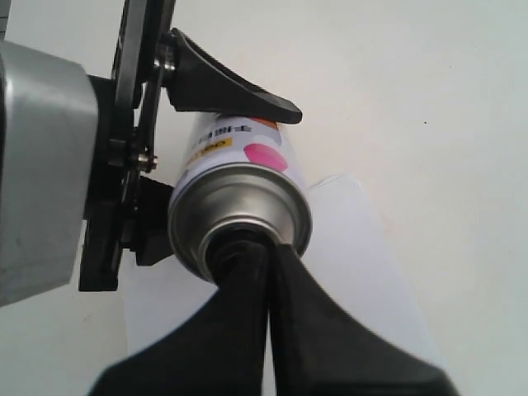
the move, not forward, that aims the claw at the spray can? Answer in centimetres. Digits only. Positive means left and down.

1, -2

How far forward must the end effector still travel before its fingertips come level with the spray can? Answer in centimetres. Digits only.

3

